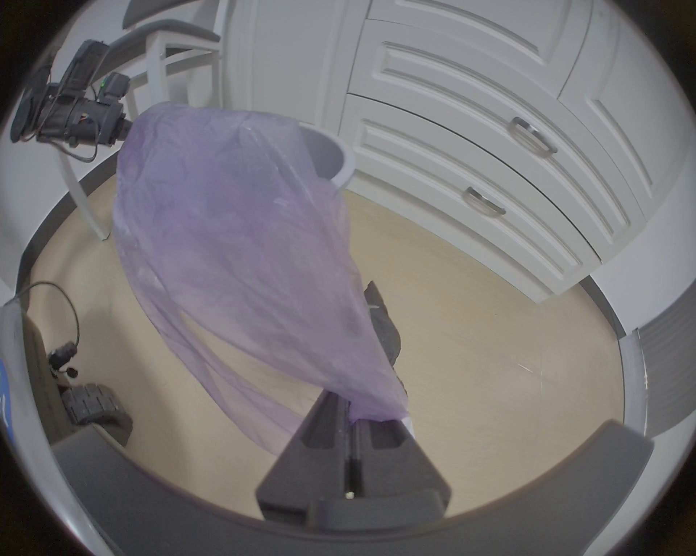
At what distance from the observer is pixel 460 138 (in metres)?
0.30

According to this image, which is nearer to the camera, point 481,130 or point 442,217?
point 481,130

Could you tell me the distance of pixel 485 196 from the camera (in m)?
0.35

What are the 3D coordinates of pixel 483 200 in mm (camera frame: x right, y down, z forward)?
(316, -181, 361)

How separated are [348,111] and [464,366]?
0.62 metres

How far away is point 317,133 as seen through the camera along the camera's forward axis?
19.3 centimetres

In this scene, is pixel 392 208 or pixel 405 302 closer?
pixel 405 302

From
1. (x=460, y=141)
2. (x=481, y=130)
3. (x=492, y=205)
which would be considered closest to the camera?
(x=481, y=130)

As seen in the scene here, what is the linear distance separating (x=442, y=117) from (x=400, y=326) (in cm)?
43.2

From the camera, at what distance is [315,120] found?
40.5cm

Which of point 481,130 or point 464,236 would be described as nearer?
point 481,130

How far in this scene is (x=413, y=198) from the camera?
18.16 inches

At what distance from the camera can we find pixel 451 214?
43.3cm

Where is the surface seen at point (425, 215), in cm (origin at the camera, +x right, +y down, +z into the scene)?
(21.5, -17.3, 48.1)

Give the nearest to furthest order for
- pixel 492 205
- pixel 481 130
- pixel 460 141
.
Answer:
pixel 481 130 < pixel 460 141 < pixel 492 205

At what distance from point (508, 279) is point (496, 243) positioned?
14.9 centimetres

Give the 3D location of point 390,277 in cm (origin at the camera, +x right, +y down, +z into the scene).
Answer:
(9.1, -0.2, 39.6)

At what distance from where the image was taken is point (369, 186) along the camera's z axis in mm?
497

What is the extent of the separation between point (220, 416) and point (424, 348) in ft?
1.18

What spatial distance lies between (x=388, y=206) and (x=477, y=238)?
0.871 ft

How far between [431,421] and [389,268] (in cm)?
30.9

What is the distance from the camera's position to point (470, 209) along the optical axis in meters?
0.40

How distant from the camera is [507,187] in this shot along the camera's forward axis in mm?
311
